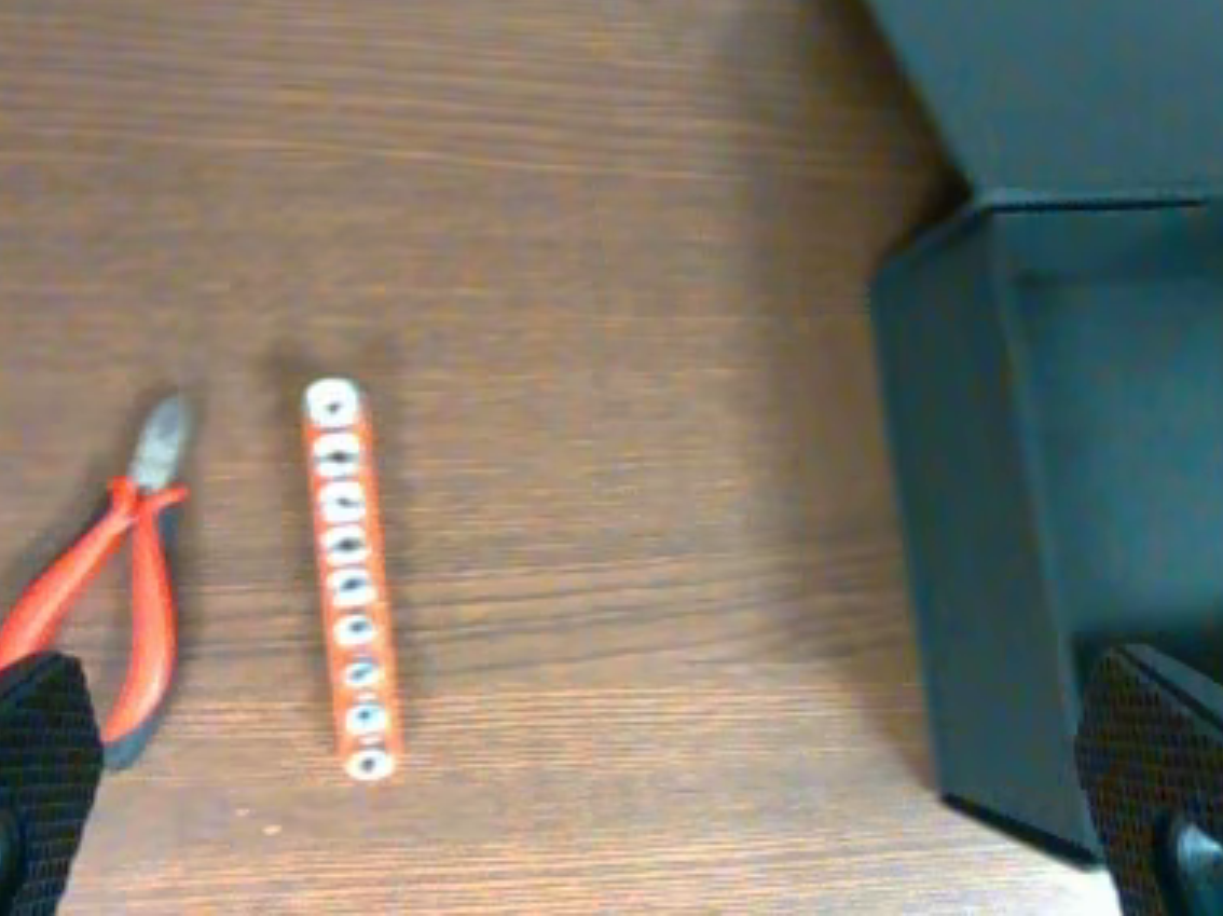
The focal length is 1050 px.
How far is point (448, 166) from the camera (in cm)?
36.9
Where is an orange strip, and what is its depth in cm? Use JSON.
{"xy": [338, 412], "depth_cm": 32.3}
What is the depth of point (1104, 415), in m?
0.384
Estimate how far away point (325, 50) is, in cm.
37.2
